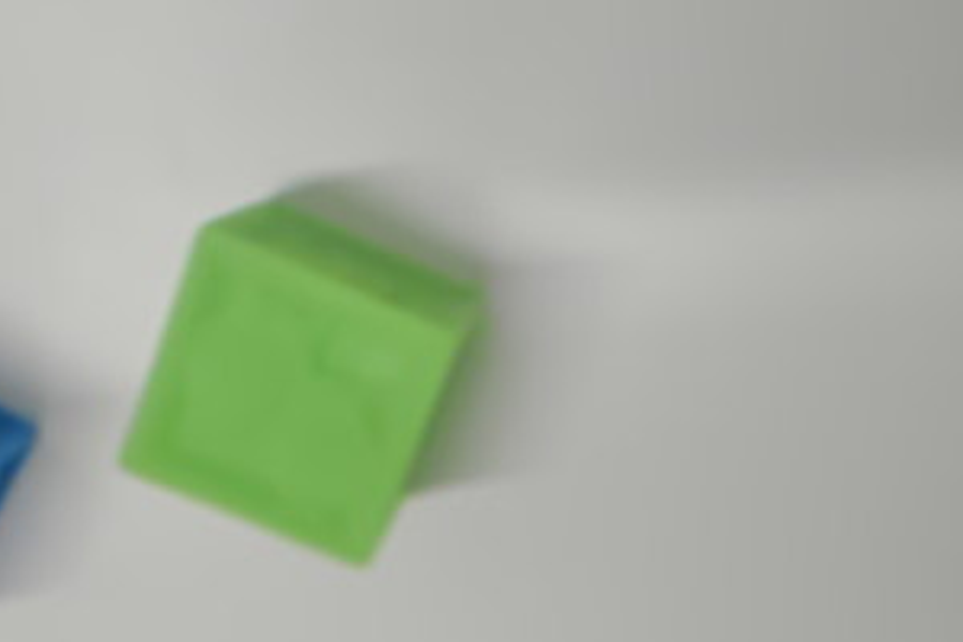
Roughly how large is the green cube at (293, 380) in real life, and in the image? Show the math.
Physical size ~ 6.7 cm
Edges: (237, 513), (355, 238)
Size in the image = sqrt((355 - 237)**2 + (513 - 238)**2) = 299 px
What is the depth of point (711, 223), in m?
0.371
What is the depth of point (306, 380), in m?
0.329
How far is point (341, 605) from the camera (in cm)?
39.6
